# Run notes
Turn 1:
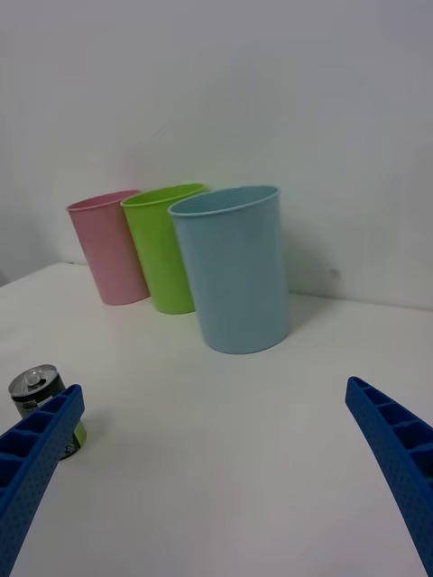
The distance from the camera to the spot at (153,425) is 17.2 inches.
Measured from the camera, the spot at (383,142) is 19.3 inches away.
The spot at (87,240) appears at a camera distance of 28.8 inches.
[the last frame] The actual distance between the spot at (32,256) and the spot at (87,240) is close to 28.8 inches.
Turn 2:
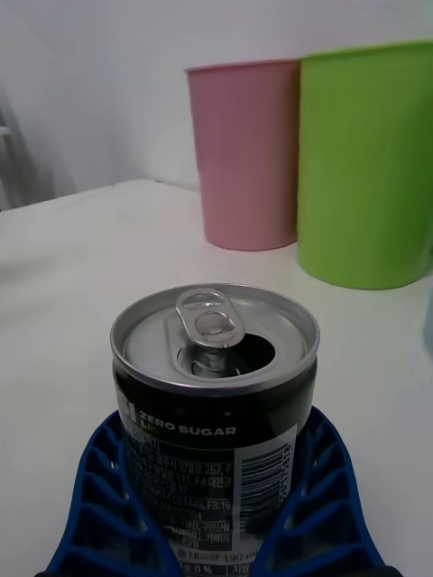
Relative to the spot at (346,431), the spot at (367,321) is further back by 4.0 inches.
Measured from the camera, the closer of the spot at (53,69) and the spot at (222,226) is the spot at (222,226).
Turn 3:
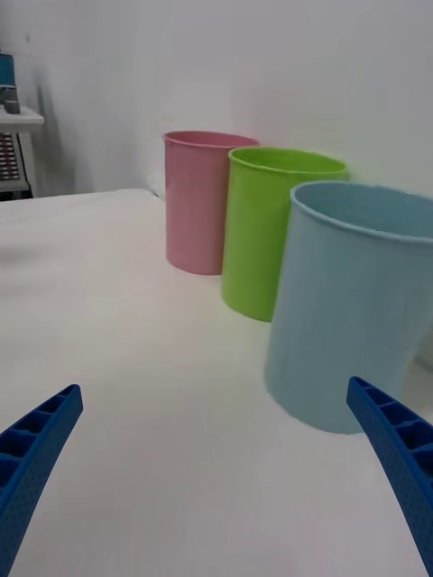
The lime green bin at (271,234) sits 18.2 inches from the camera.
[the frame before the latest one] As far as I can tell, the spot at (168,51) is 26.4 inches from the camera.
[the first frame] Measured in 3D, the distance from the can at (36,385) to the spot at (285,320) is 13.8 inches.
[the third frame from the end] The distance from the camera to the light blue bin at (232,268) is 18.7 inches.
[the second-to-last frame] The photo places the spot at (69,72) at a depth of 39.9 inches.
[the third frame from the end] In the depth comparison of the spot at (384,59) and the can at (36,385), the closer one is the can at (36,385).
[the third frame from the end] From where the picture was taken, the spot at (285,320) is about 21.6 inches away.
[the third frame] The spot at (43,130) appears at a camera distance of 81.9 inches.
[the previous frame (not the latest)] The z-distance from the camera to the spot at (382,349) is 11.7 inches.
